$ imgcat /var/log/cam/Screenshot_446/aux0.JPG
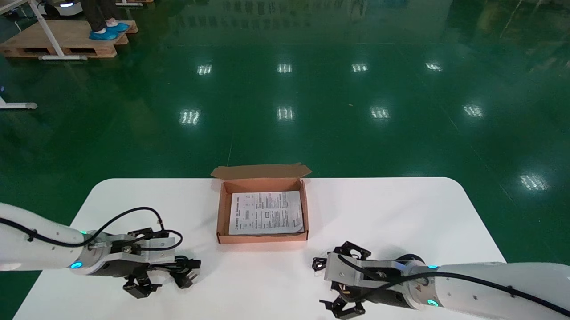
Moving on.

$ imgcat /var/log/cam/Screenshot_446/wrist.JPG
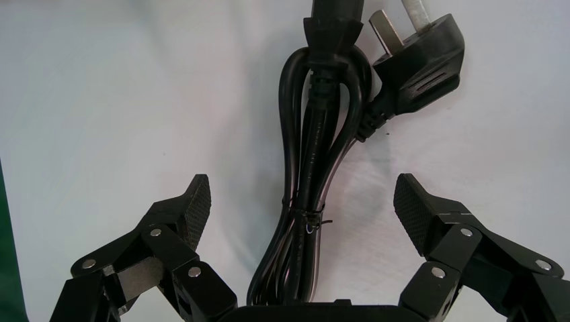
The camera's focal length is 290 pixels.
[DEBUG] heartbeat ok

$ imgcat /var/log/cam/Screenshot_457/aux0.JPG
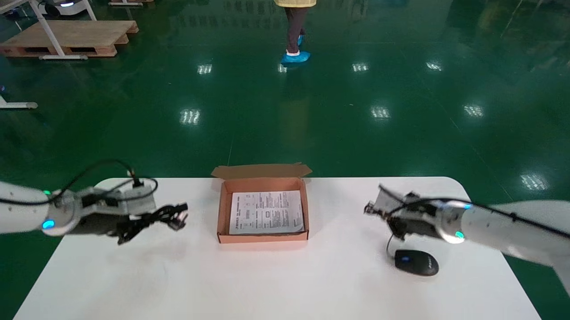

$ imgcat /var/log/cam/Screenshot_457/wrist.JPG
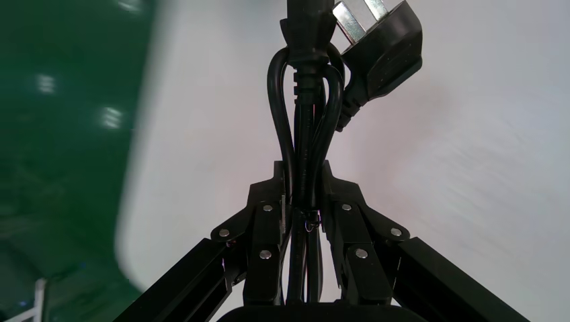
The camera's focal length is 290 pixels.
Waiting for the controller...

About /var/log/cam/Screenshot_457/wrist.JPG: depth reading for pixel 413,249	4 in
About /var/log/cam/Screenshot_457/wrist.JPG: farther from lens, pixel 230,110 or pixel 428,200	Pixel 230,110
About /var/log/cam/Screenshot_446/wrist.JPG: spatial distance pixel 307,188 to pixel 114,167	7 in
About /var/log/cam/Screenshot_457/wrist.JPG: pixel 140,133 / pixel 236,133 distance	6 in
